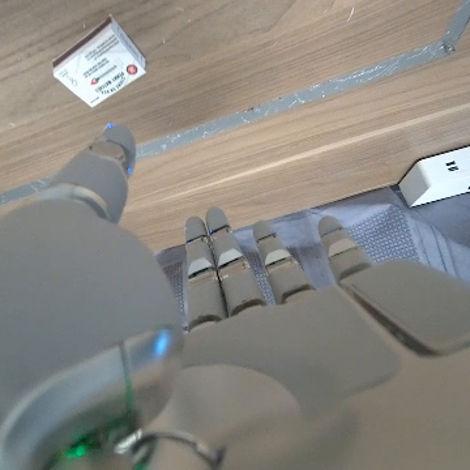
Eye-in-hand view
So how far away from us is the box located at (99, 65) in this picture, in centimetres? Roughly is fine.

Roughly 20 centimetres.

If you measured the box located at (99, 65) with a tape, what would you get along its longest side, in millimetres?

Somewhere around 54 millimetres.

